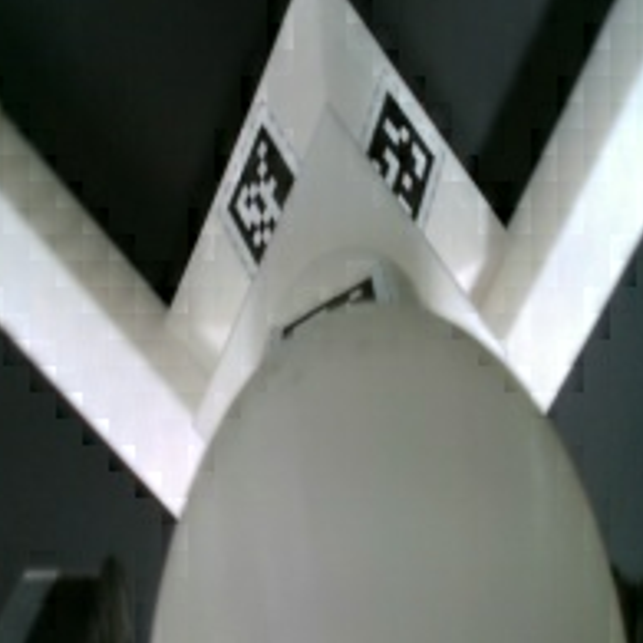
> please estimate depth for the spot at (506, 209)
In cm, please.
18.5 cm.
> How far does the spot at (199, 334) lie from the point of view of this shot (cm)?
17.6 cm.
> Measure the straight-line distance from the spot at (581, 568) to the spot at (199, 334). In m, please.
0.133 m.
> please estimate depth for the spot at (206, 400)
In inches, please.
5.1 in.
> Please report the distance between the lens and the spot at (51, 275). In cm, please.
15.1 cm.
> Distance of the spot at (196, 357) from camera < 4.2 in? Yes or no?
No.
